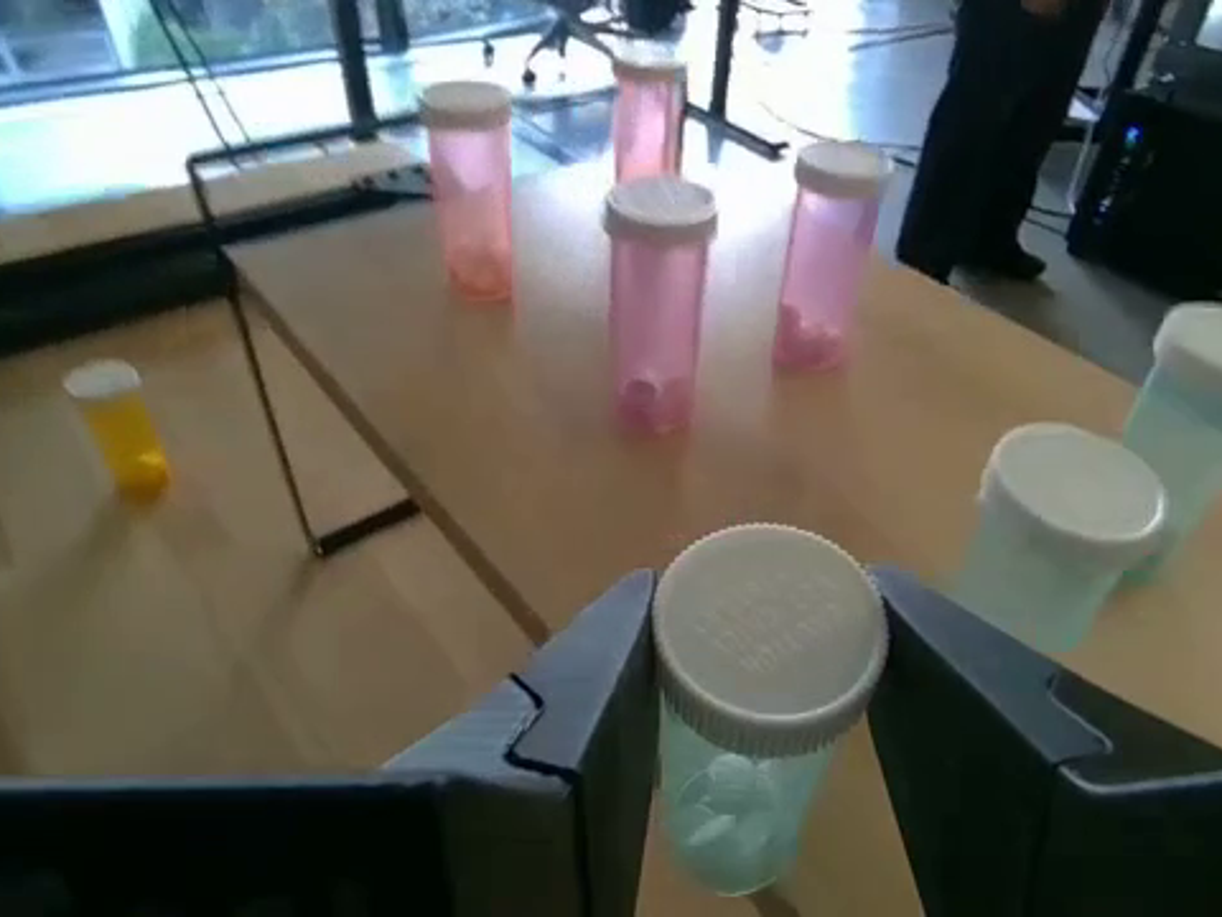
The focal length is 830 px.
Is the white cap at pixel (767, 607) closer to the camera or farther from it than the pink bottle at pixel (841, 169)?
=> closer
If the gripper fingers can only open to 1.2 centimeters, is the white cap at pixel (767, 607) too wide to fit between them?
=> yep
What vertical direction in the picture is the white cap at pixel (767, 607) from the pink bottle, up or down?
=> down
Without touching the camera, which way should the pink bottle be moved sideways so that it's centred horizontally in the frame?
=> left
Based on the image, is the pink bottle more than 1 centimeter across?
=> yep
